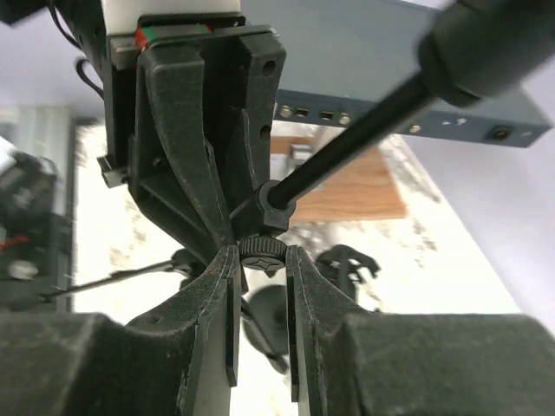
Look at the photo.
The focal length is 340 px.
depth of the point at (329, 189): 0.690 m.
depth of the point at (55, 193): 0.584 m.
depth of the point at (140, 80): 0.126 m.
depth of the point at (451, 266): 0.647 m.
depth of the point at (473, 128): 0.423 m.
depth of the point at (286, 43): 0.393 m.
